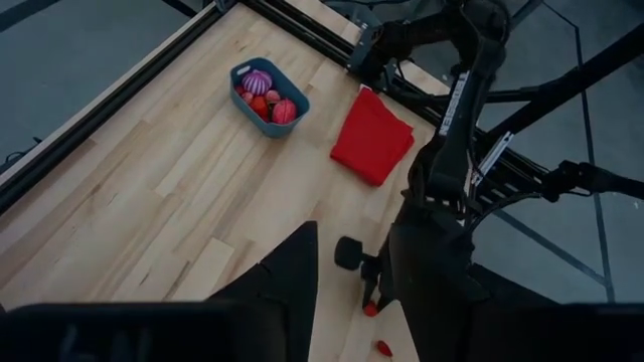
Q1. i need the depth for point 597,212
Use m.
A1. 2.613 m.

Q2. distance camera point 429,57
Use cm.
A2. 259.8 cm.

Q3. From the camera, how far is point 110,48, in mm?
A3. 1558 mm.

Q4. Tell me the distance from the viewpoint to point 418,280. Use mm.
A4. 81 mm.

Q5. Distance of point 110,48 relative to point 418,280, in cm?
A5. 193.9 cm.

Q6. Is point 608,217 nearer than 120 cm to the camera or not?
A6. No.

